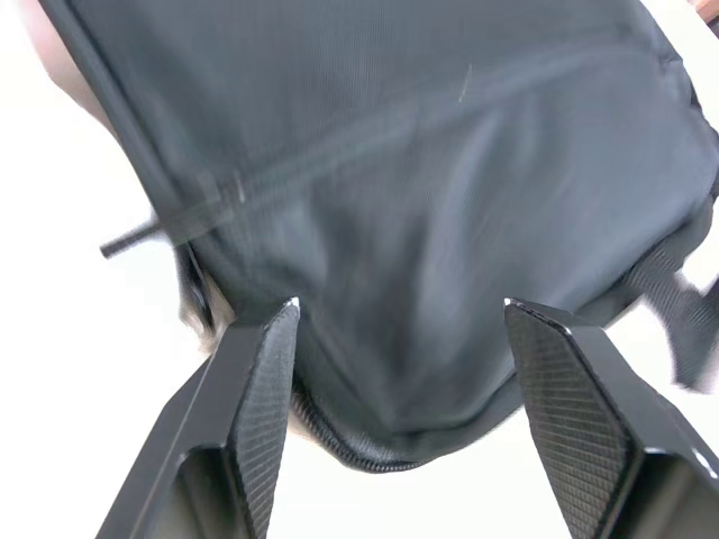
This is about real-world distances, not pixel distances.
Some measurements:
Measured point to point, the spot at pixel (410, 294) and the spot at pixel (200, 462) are 8 centimeters apart.
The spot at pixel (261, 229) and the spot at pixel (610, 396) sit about 9 centimeters from each other.
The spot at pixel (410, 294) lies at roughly 13 centimeters from the camera.
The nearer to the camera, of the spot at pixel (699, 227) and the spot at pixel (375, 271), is the spot at pixel (375, 271).
